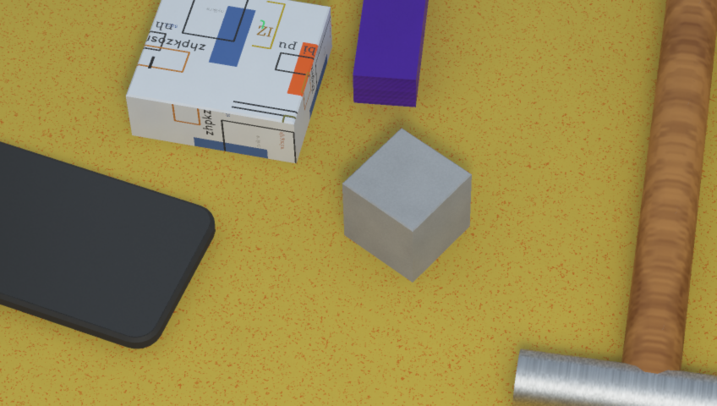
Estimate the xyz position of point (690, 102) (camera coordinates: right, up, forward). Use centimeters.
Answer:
(15.0, 4.5, 101.1)

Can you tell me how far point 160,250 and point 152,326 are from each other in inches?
1.56

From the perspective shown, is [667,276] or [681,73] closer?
[667,276]

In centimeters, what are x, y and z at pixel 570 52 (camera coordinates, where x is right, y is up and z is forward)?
(10.0, 7.2, 106.2)

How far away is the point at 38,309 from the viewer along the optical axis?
97.3 cm

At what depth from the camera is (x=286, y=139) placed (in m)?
1.012

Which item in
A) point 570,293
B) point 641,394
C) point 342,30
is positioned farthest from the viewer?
point 342,30

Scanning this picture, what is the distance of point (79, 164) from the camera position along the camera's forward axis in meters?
1.028

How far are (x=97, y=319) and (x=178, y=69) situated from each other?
0.127 metres

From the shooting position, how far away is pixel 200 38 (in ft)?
3.383

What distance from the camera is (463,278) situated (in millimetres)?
987

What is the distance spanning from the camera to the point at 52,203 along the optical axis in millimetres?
1005

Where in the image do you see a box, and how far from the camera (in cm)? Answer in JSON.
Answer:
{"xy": [232, 75], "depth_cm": 101.8}

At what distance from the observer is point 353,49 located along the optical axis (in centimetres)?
106.5

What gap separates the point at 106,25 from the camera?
42.40 inches

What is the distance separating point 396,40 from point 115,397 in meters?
0.218

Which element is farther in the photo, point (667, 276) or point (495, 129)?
point (495, 129)

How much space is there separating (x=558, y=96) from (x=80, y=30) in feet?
0.757
